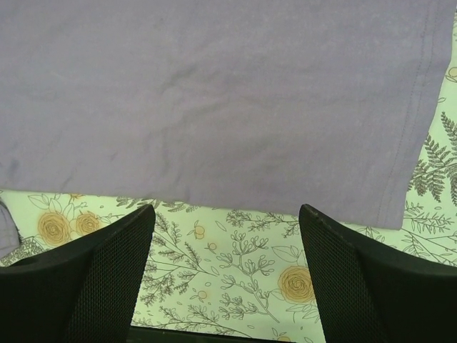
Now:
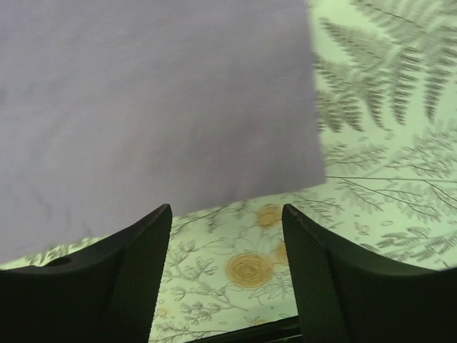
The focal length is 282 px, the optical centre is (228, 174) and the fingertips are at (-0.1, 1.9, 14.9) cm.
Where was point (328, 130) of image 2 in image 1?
[413, 190]
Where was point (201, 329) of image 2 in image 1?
[227, 325]
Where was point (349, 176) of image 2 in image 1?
[416, 233]
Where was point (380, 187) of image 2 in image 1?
[437, 252]
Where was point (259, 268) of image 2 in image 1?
[309, 285]
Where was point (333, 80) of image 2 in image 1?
[433, 156]
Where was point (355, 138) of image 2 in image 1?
[431, 205]
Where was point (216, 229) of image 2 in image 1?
[291, 236]
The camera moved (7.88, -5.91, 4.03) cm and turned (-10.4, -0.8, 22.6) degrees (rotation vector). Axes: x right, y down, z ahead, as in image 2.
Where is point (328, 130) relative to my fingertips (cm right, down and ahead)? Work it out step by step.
Match in image 1: (413, 190)
Lens distortion: small
With the camera's turn undone = (413, 190) rotated by (10.4, 0.8, -22.6) degrees = (406, 63)
Shift in x = 406 - 328 = 78 px
Pixels from centre = 406 - 228 = 178 px
Depth = (focal length * move right - pixels from centre * move ahead) / shift = (282 * 7.88 - 178 * 4.03) / 78 = (2222.16 - 717.34) / 78 = 1504.82 / 78 = 19.3 cm
Right of the camera = (x - centre x) * depth / focal length = (328 - 228) * 19.3 / 282 = 6.8 cm
Down from the camera = (y - centre y) * depth / focal length = (130 - 174) * 19.3 / 282 = -3.0 cm
From the fingertips = (right, down, depth) - fingertips = (6.8, -3.0, 19.3) - (-0.1, 1.9, 14.9) = (6.9, -4.9, 4.4) cm
Between the fingers? no
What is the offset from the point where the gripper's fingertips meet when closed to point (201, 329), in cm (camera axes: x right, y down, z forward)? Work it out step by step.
Match in image 1: (227, 325)
Lens distortion: small
With the camera's turn undone = (227, 325) rotated by (10.4, 0.8, -22.6) degrees = (275, 255)
Shift in x = 275 - 201 = 74 px
Pixels from centre = 275 - 228 = 47 px
Depth = (focal length * move right - pixels from centre * move ahead) / shift = (282 * 7.88 - 47 * 4.03) / 74 = (2222.16 - 189.41) / 74 = 2032.75 / 74 = 27.5 cm
Right of the camera ~ -2.7 cm
Down from the camera ~ 15.3 cm
From the fingertips = (right, down, depth) - fingertips = (-2.7, 15.3, 27.5) - (-0.1, 1.9, 14.9) = (-2.6, 13.4, 12.6) cm
Between the fingers? no
